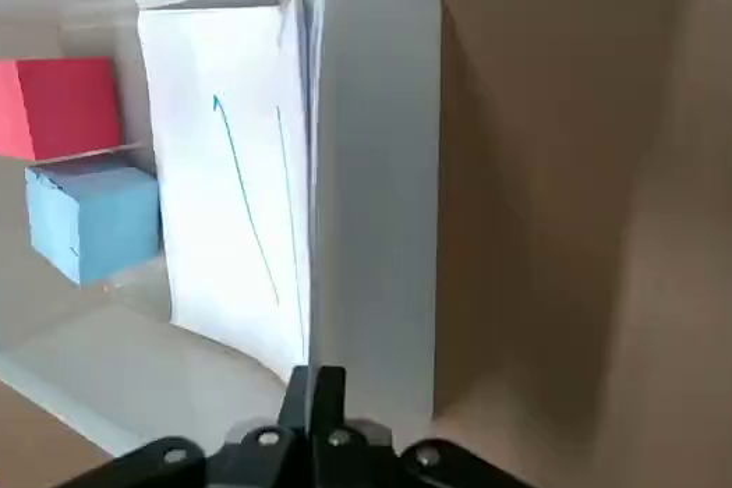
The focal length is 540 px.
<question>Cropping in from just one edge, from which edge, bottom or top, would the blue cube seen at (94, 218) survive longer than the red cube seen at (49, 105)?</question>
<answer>Top.</answer>
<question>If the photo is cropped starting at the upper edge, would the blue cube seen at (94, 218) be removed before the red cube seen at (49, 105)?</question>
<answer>No.</answer>
